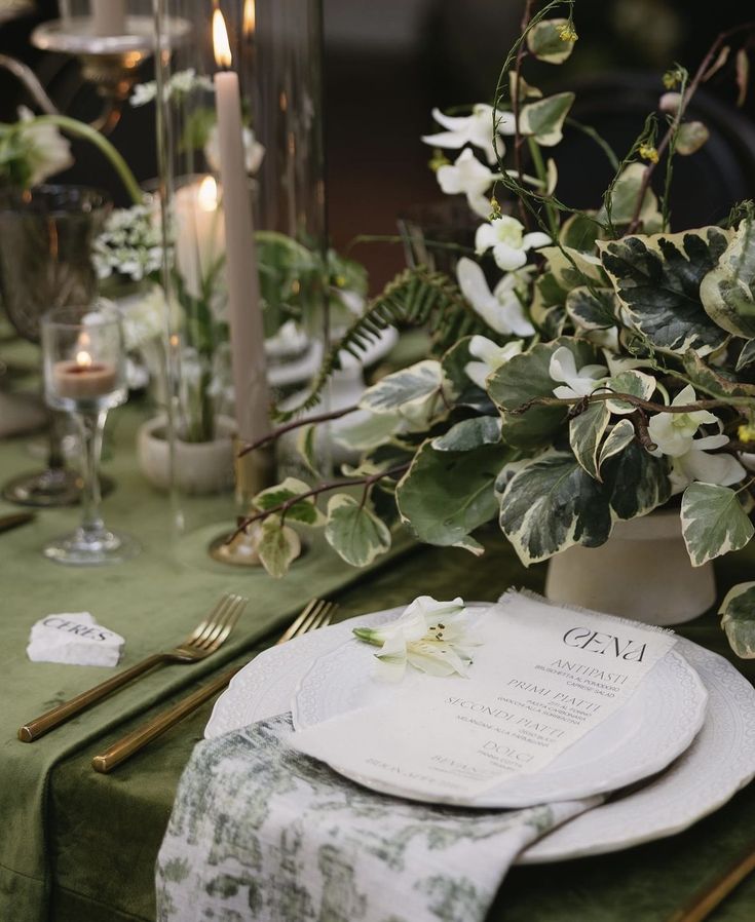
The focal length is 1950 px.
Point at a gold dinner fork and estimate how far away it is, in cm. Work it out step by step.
Pixel: (204, 693)
Endpoints: (96, 769), (334, 603)
Size in pixels = √((334 - 96)² + (769 - 603)²) = 290 px
Actual size ≈ 15.9 cm
Depth = focal length × actual size / size in pixels = 1950 × 15.9 / 290 = 106.9 cm
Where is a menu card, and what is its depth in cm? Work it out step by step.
Pixel: (496, 703)
Endpoints: (333, 765), (669, 632)
Size in pixels = √((669 - 333)² + (765 - 632)²) = 361 px
Actual size ≈ 18.9 cm
Depth = focal length × actual size / size in pixels = 1950 × 18.9 / 361 = 102.1 cm
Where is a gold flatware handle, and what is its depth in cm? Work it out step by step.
Pixel: (84, 700)
Endpoints: (19, 738), (163, 654)
Size in pixels = √((163 - 19)² + (738 - 654)²) = 167 px
Actual size ≈ 9.3 cm
Depth = focal length × actual size / size in pixels = 1950 × 9.3 / 167 = 108.6 cm
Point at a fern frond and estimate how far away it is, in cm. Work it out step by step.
Pixel: (391, 311)
Endpoints: (274, 414), (457, 289)
Size in pixels = √((457 - 274)² + (414 - 289)²) = 222 px
Actual size ≈ 14.3 cm
Depth = focal length × actual size / size in pixels = 1950 × 14.3 / 222 = 125.6 cm
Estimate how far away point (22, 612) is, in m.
1.22
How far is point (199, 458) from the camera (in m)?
1.37
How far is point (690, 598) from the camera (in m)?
1.19
